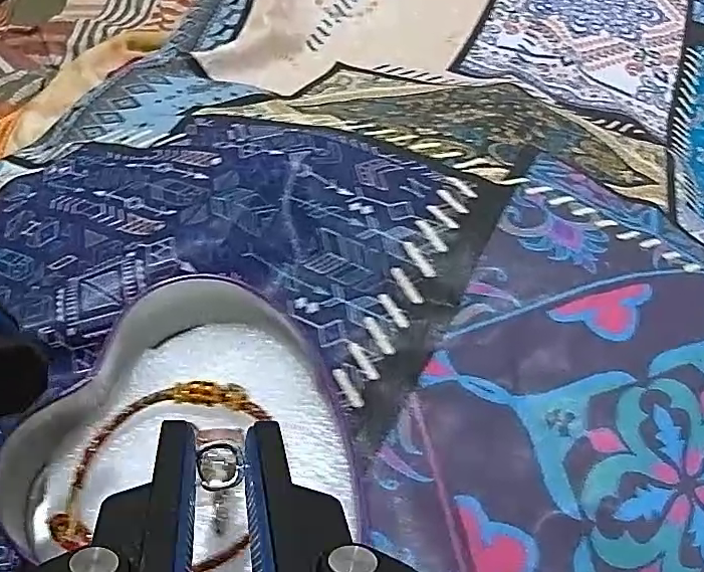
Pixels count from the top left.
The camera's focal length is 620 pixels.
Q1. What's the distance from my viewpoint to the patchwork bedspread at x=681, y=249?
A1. roughly 23.0 centimetres

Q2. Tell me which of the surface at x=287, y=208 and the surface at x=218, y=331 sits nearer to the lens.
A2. the surface at x=218, y=331

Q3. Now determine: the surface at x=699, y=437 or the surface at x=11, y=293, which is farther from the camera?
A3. the surface at x=11, y=293

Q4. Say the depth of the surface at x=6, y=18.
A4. roughly 87.9 centimetres

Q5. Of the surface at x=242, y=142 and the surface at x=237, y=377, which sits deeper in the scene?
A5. the surface at x=242, y=142

